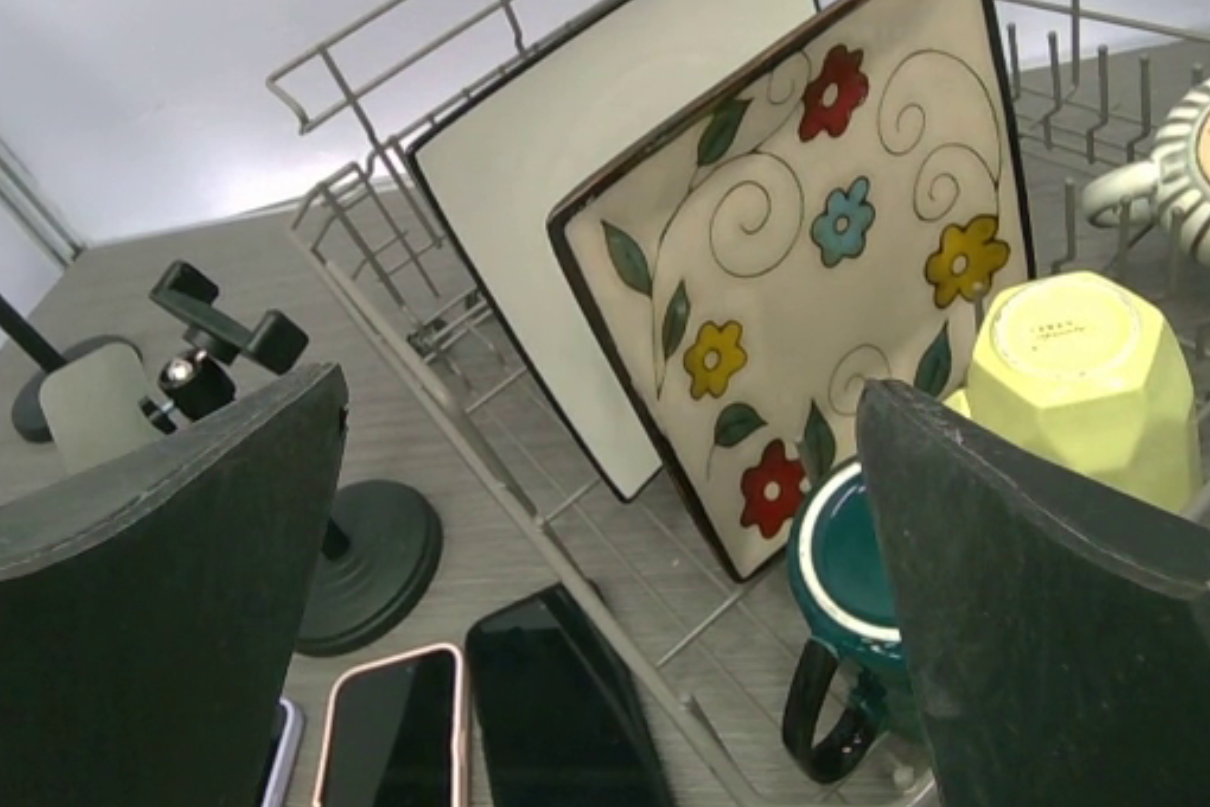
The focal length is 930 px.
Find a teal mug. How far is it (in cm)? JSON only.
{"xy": [838, 582], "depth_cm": 31.1}
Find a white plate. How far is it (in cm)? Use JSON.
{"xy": [497, 167], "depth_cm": 39.1}
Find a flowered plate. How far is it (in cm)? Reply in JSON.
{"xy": [791, 245], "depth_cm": 37.1}
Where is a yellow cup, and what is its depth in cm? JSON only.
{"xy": [1075, 380], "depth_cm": 30.8}
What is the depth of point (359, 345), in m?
0.71
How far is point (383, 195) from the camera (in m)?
0.88
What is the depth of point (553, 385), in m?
0.43
